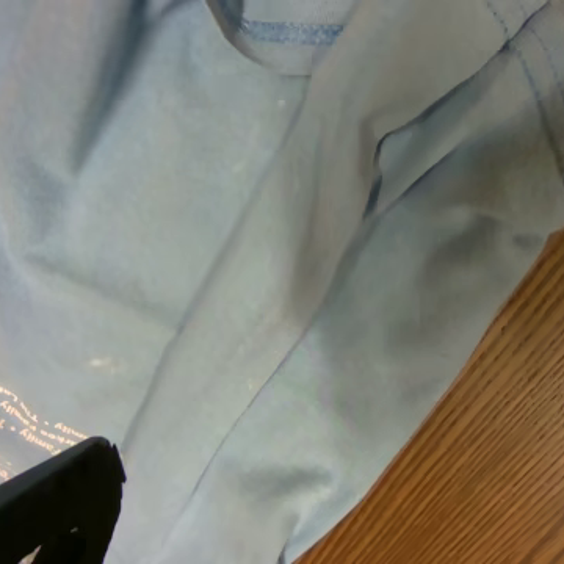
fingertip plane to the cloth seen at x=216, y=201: 111 millimetres
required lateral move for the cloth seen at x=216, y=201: Left
